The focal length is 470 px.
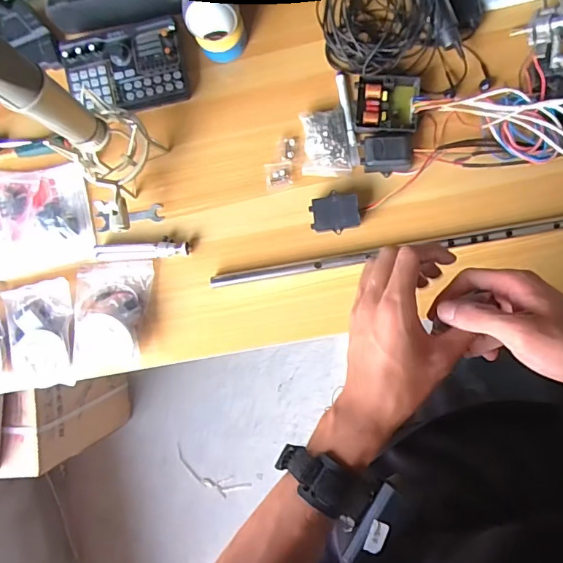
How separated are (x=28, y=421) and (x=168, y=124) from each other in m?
0.702

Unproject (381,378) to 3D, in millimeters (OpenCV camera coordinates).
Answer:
(73, 72, 348)

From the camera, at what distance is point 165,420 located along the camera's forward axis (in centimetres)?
135.5

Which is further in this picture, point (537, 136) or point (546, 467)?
point (537, 136)

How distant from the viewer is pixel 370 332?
354mm

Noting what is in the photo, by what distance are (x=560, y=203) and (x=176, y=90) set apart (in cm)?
54.8

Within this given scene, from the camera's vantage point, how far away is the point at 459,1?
62.1 cm

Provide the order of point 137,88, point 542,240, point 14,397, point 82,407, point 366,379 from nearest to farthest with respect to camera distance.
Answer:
point 366,379 < point 542,240 < point 137,88 < point 14,397 < point 82,407

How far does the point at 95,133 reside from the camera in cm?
57.0

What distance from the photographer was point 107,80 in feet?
2.197

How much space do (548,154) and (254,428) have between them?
1.011m

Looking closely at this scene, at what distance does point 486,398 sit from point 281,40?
0.540 m

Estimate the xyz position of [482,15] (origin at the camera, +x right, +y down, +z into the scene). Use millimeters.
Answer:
(274, -362, 642)

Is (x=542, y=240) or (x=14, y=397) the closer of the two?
(x=542, y=240)

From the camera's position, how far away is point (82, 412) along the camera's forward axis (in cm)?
114.0

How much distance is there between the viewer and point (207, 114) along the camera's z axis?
2.251ft

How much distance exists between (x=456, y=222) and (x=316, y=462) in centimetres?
41.3

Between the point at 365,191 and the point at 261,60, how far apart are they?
0.789 ft

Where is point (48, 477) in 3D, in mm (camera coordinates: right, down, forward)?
(-646, 543, 1306)

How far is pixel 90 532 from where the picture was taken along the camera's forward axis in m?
1.367

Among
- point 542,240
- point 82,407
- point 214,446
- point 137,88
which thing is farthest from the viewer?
point 214,446

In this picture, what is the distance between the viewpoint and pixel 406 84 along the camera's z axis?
0.636 metres

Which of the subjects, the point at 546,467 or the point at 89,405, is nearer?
the point at 546,467
